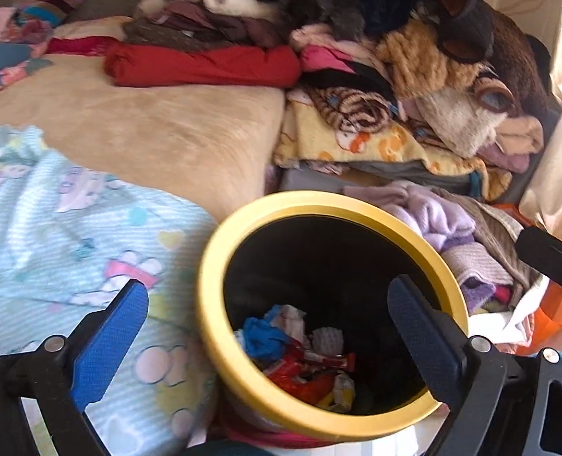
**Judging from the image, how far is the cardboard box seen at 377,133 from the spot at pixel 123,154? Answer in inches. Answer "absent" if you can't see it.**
absent

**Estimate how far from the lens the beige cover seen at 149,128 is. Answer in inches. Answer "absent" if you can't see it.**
18.0

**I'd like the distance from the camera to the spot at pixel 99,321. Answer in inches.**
3.0

